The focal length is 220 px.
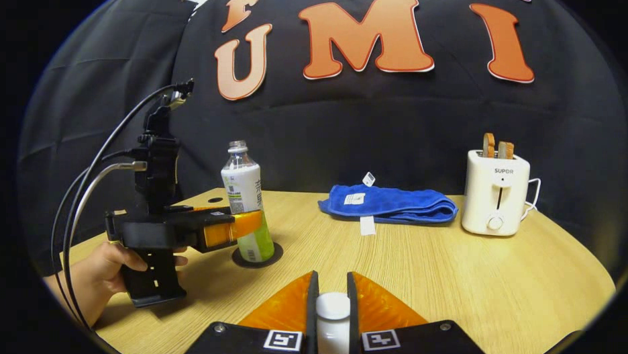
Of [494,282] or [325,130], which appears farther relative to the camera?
[325,130]

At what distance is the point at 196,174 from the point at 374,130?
78.9 centimetres

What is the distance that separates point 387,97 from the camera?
1.634ft

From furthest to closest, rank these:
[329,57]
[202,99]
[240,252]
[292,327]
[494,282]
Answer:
[202,99]
[329,57]
[240,252]
[494,282]
[292,327]

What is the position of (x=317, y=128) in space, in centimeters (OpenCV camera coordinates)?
(0.8, -16.1, 61.5)

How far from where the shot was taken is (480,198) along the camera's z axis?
0.297 metres

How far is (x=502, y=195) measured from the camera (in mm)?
261

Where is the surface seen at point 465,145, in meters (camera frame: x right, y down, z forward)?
(0.390, -0.096, 0.446)

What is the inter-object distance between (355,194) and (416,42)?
502 mm

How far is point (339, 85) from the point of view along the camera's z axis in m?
0.541

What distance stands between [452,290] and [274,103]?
0.693 meters

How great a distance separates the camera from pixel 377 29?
42.8cm

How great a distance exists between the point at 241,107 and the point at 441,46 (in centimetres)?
66.1

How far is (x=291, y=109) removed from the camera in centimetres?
62.5

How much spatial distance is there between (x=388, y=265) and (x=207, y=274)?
293mm

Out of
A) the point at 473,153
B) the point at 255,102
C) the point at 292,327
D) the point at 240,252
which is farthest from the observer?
the point at 255,102

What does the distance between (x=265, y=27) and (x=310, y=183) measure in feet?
2.110

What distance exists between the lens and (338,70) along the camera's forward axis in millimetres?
524

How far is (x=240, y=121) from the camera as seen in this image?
2.322ft

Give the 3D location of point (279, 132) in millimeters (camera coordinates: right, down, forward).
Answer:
(-112, -161, 670)

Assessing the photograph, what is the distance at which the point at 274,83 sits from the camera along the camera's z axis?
24.32 inches

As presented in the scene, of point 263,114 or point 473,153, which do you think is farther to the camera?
point 263,114

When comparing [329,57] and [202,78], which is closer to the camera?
[329,57]
